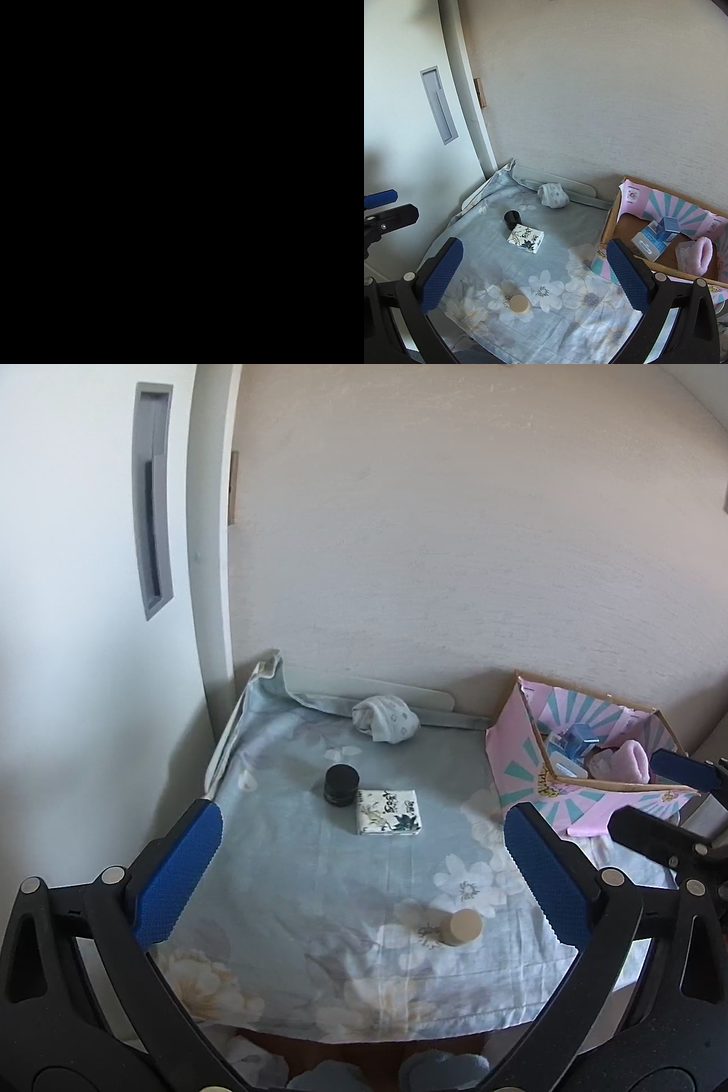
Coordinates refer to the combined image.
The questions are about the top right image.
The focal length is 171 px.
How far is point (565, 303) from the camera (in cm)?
23.1
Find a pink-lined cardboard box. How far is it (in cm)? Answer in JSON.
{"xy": [610, 224], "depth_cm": 23.1}
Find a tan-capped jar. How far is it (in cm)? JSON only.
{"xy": [520, 304], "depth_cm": 21.6}
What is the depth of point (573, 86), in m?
0.254
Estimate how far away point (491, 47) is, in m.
0.266
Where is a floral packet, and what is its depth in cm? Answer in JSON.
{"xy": [525, 238], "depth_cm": 31.5}
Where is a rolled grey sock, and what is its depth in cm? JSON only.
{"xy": [553, 195], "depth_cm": 37.1}
